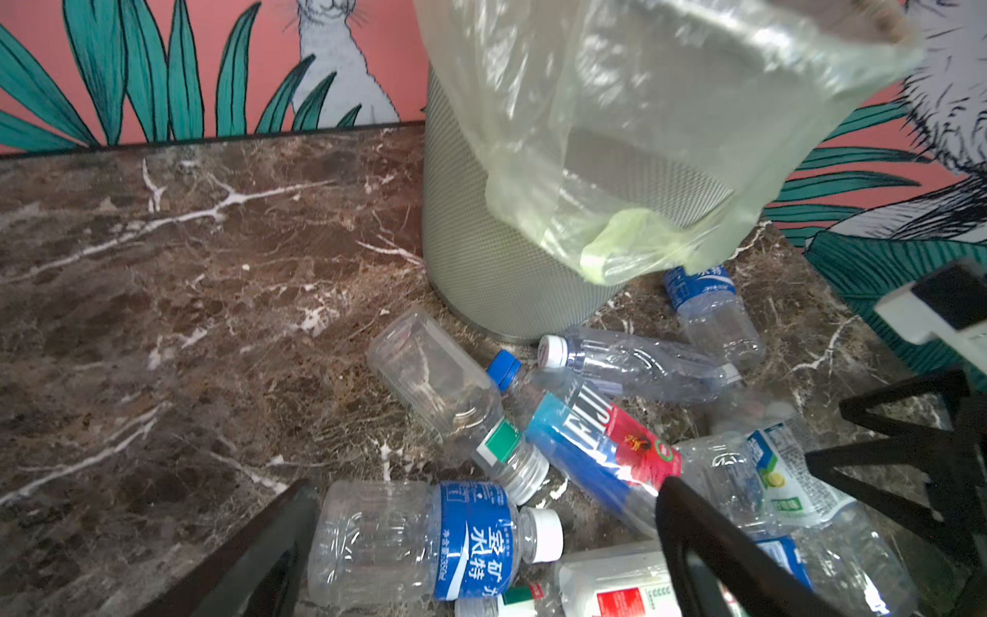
- If the white-labelled bottle located at <430, 374> were mistakenly moved to exactly where the blue-labelled bottle located at <714, 320> is, would it shift to the right or left?
- Right.
- Which side of the white-labelled bottle located at <430, 374>, right or left from the camera's view, is nearer to the blue-labelled bottle located at <714, 320> for a hand to reach in?
- Right.
